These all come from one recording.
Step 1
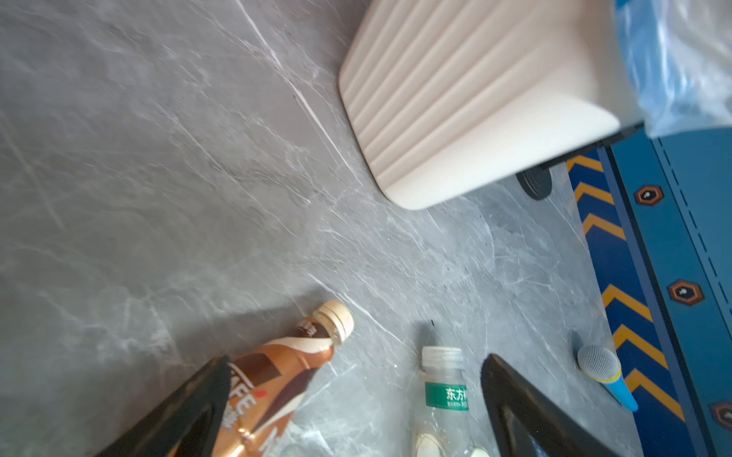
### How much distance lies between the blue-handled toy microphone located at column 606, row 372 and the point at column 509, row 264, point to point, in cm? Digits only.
20.9

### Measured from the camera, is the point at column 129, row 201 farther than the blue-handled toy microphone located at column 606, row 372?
nope

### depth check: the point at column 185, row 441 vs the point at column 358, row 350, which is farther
point at column 358, row 350

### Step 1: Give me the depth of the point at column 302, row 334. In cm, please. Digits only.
18.9

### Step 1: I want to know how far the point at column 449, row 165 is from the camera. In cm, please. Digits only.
22.2

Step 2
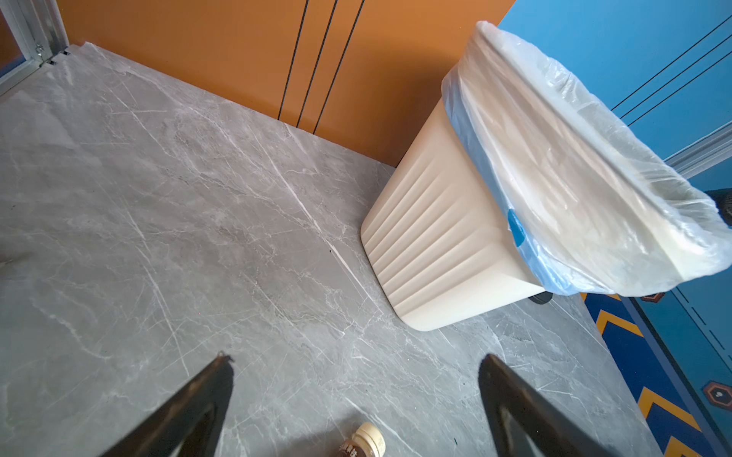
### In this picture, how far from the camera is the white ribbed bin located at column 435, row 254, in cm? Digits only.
29.4

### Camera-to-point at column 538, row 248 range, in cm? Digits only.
19.9

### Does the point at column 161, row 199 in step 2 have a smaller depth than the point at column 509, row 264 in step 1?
yep

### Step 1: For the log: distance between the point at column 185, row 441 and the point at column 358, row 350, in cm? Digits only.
18.0

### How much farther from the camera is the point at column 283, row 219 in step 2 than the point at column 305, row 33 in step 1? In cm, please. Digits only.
7.1

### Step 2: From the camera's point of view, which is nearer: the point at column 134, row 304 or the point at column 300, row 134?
point at column 134, row 304

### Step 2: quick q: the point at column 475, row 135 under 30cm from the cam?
yep

